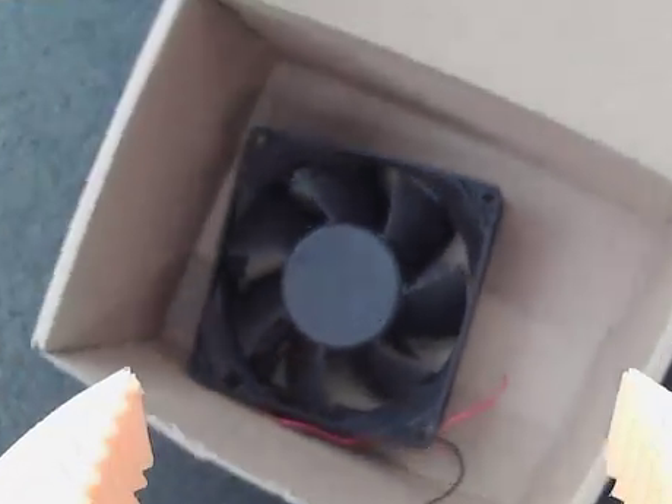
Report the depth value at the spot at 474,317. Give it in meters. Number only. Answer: 0.297
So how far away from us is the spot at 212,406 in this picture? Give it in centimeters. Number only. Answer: 27.4
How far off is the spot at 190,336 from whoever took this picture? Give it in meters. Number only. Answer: 0.317
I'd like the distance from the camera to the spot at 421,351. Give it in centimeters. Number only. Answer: 28.3
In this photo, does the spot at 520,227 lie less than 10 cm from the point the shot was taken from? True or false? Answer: false
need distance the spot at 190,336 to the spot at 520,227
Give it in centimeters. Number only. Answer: 13.6
